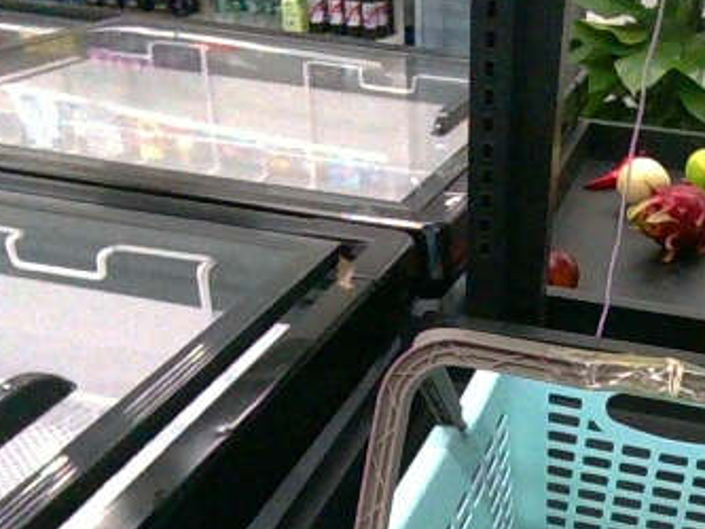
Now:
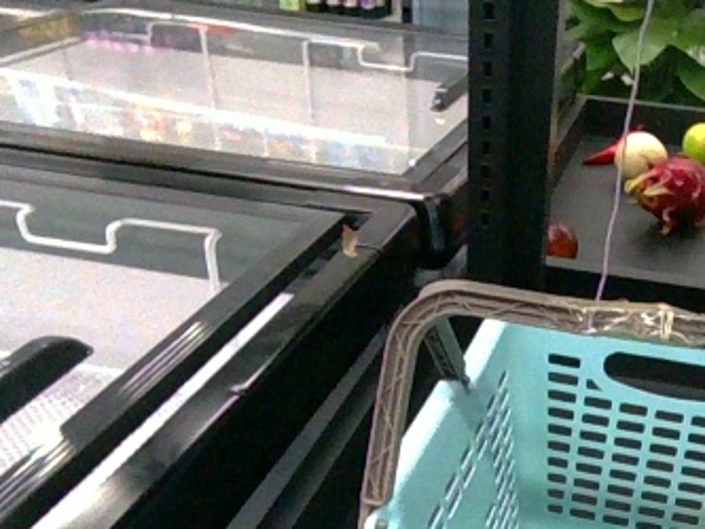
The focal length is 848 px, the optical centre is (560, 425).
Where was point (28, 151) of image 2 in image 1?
[22, 175]
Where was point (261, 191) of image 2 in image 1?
[256, 218]
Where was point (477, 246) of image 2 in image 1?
[477, 275]
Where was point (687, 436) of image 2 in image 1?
[691, 480]
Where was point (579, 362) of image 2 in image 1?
[580, 403]
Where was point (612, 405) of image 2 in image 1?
[615, 447]
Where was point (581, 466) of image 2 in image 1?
[581, 509]
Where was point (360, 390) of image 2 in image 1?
[355, 425]
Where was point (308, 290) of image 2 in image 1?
[302, 322]
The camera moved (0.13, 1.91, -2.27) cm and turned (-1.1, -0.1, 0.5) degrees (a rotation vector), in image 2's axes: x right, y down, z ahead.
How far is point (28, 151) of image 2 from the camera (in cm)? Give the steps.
In image 1: (22, 175)
Lens distortion: too large to triangulate
Depth by eye ~ 95.4 cm
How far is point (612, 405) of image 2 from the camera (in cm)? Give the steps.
In image 1: (615, 447)
Lens distortion: small
Without the rotation = (615, 447) rotated by (1.1, 0.1, -0.5) degrees = (617, 430)
Shift in y = 430 - 405 = 25 px
Pixels from centre = 430 - 425 = 5 px
Depth = (focal length * move down - pixels from centre * move ahead) / shift = (848 * 1.91 - 5 * (-2.27)) / 25 = (1619.68 - (-11.35)) / 25 = 1631.03 / 25 = 65.2 cm
